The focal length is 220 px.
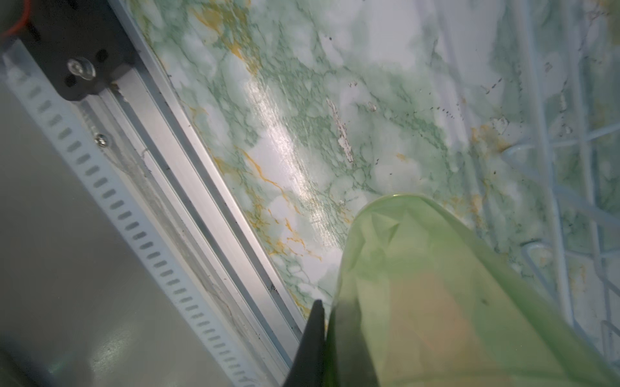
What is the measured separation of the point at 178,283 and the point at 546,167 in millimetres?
331

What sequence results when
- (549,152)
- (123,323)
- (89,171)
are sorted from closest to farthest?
(549,152) → (89,171) → (123,323)

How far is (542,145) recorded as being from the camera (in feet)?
0.472

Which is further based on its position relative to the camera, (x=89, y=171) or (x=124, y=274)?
(x=124, y=274)

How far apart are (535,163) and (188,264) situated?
30.0 cm

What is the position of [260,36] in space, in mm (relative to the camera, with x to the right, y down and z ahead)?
(-45, -95, 143)

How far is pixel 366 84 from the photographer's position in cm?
14.5

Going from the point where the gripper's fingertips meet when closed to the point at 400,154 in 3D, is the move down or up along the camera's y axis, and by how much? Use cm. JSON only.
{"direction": "up", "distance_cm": 7.3}

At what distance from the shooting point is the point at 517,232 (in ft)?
0.541

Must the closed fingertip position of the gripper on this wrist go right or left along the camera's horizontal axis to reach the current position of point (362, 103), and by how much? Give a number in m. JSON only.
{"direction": "right", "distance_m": 0.025}

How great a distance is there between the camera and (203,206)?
192 millimetres

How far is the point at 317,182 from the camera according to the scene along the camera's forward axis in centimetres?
17.1

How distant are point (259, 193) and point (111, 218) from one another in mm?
152

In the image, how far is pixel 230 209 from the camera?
189 mm

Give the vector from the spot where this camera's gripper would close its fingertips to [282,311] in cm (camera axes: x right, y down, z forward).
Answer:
(-4.5, 6.8, 12.6)

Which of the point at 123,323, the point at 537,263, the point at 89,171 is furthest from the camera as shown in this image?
the point at 123,323

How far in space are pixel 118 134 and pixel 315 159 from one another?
0.534 ft

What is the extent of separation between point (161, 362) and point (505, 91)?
1.419ft

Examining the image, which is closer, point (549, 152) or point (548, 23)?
point (548, 23)

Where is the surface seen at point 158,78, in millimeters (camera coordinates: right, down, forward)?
(-126, -77, 160)

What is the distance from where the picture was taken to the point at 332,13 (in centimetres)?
13.5

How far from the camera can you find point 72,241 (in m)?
0.219

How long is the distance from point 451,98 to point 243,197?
6.67 inches

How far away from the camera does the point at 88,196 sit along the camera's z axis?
0.656 ft

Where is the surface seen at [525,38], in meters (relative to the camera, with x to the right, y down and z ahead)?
(0.116, -0.083, 0.127)

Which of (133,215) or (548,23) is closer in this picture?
(548,23)

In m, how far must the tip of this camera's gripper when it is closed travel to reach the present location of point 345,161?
0.099
